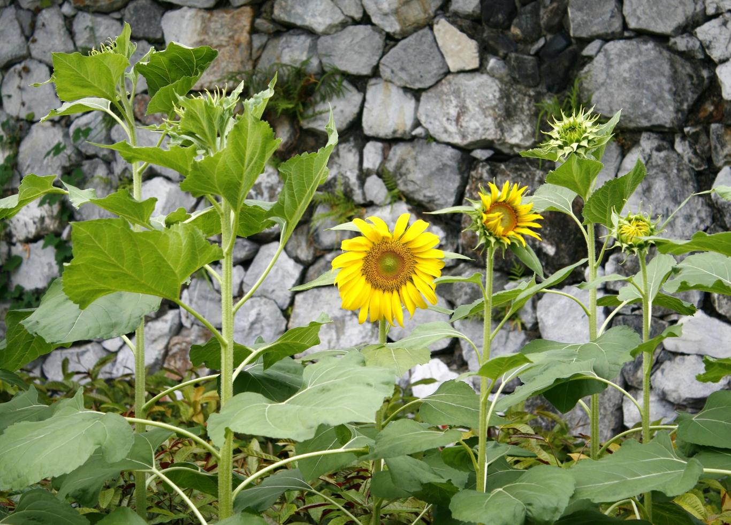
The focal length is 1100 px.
Question: Is the gap between the camera and the sunflower stem seen at (x=485, y=359) smaller than 0.8 metres?
A. No B. Yes
Answer: A

Question: Work out whether the green leaf seen at (x=310, y=402) or the blooming yellow sunflower seen at (x=388, y=269) is the more distant one.
A. the green leaf B. the blooming yellow sunflower
Answer: B

Question: Check whether the distance from the camera to pixel (x=383, y=262) is below 1 metre.
A. Yes B. No
Answer: B

Question: the thick green stem seen at (x=227, y=360) further than 1 metre from cam
A. No B. Yes
Answer: B

Question: Depth to pixel (x=146, y=245), please.
A. 1.52 metres B. 0.77 metres C. 0.39 metres
Answer: A

